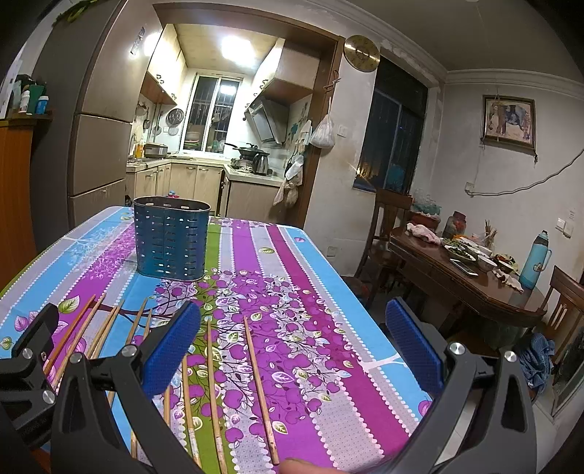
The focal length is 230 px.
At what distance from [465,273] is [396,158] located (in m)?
1.56

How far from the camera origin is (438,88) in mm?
1639

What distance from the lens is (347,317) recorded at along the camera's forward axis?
0.40 meters

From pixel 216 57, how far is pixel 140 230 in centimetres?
320.0

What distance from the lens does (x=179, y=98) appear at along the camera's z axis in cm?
263.1

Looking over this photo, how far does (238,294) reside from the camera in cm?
40.0

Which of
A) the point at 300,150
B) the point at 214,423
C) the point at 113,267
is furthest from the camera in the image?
the point at 300,150

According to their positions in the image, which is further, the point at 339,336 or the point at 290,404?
the point at 339,336

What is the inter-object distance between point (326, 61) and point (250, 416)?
2.06m

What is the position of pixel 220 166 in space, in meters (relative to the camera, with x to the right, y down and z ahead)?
(-1.020, -1.043, 2.875)

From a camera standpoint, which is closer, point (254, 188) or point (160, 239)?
point (160, 239)

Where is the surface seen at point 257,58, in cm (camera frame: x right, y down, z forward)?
(-47.4, -241.8, 219.4)

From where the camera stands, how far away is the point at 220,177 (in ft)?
9.45

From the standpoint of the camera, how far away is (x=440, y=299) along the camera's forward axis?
813 millimetres

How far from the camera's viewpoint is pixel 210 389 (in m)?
0.20

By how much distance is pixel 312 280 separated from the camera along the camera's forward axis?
20.27 inches

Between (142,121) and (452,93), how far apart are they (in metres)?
3.82
